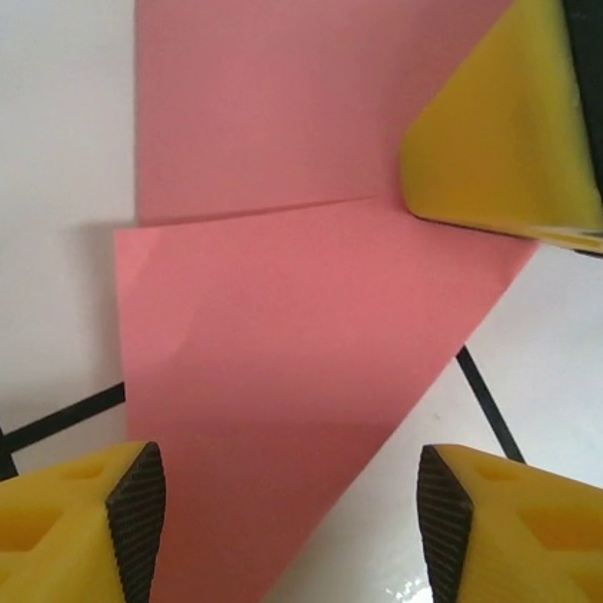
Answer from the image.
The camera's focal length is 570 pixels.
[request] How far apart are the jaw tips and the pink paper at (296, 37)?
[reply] 10.9 cm.
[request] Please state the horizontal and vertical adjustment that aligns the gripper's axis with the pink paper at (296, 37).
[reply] Right 0.2 cm, up 5.9 cm.
